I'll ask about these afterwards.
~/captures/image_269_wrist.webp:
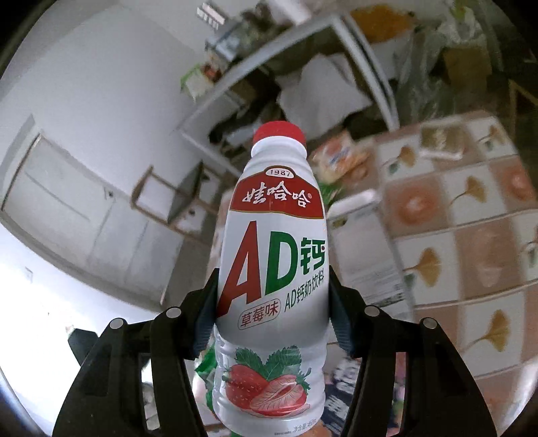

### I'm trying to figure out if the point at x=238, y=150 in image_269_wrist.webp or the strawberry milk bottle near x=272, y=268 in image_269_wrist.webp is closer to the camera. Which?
The strawberry milk bottle near x=272, y=268 in image_269_wrist.webp

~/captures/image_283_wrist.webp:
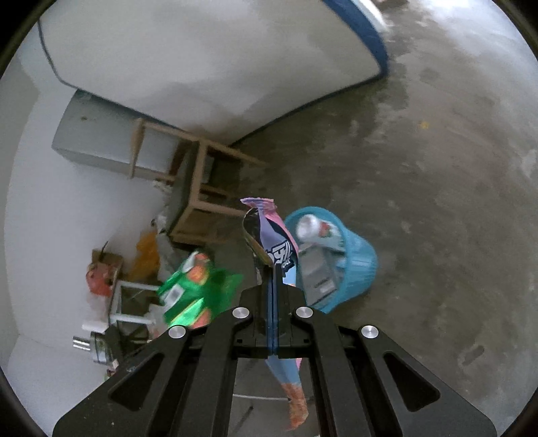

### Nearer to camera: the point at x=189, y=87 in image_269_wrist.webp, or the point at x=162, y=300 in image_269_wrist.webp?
The point at x=189, y=87 in image_269_wrist.webp

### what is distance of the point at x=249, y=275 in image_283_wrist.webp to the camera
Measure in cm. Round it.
98 cm

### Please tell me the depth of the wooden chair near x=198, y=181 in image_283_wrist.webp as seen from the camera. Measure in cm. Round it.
74 cm

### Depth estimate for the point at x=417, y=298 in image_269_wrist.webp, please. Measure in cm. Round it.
19 cm

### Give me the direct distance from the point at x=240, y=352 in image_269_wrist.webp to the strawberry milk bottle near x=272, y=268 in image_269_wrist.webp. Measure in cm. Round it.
4 cm

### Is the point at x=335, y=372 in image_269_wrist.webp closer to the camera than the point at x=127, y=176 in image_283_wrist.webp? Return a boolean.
True

